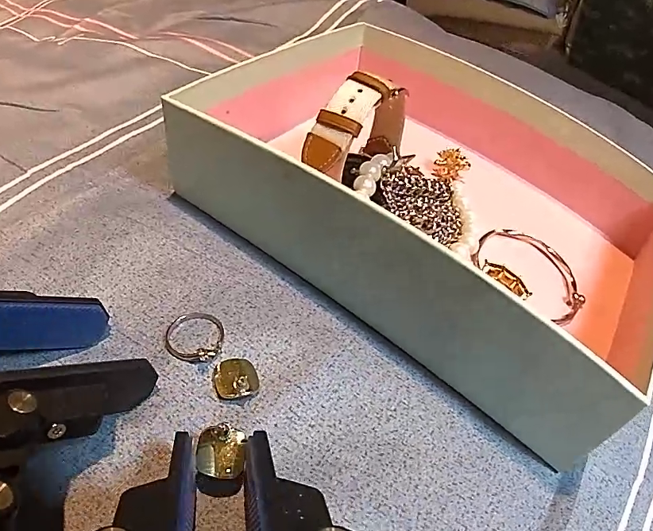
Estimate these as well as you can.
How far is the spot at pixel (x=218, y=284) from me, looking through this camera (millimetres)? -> 177
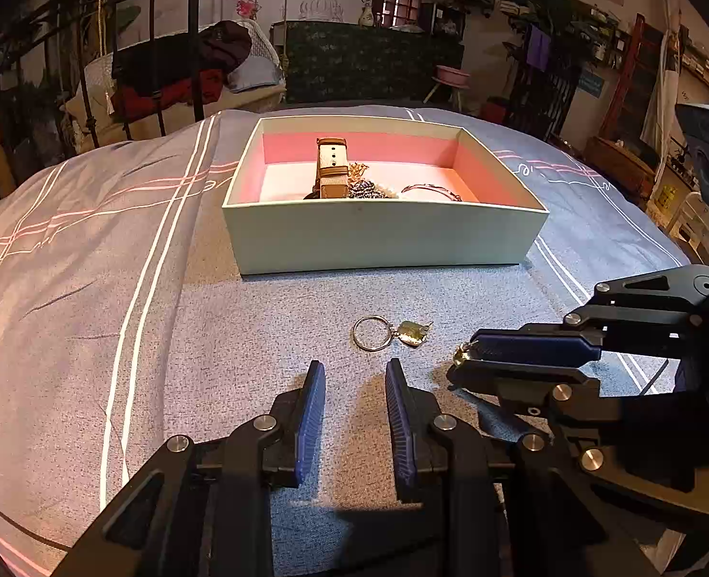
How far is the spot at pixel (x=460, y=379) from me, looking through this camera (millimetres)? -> 114
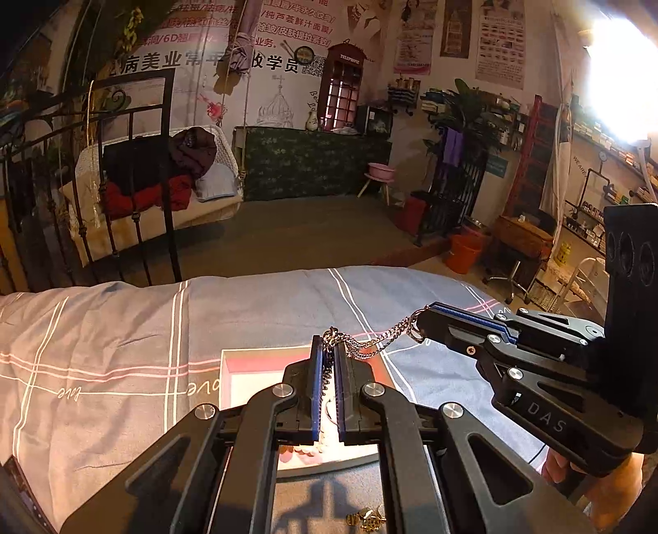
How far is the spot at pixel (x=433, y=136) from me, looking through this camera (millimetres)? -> 2439
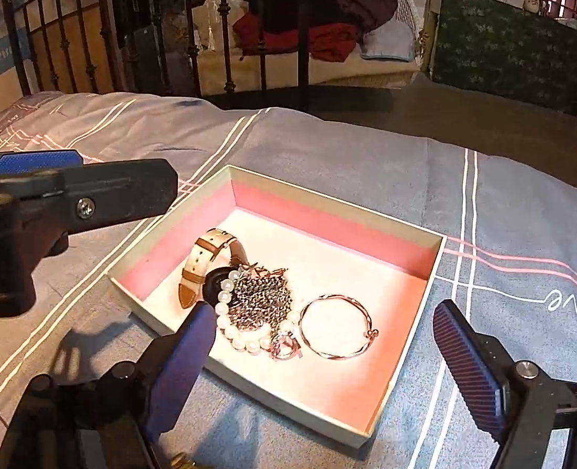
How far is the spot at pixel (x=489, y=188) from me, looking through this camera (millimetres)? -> 320
